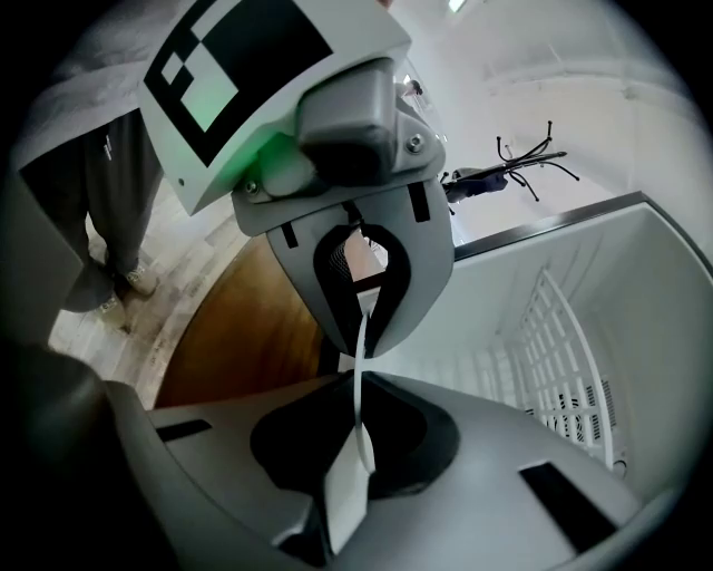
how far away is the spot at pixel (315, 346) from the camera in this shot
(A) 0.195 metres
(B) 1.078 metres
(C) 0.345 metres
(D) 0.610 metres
A
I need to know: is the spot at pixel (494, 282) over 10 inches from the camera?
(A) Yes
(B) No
B
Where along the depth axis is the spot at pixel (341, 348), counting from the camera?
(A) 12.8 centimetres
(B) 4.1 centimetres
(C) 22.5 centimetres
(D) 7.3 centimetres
A
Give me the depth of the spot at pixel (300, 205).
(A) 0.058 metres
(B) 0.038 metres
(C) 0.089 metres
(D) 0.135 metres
C
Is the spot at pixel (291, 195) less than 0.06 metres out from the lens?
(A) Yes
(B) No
B
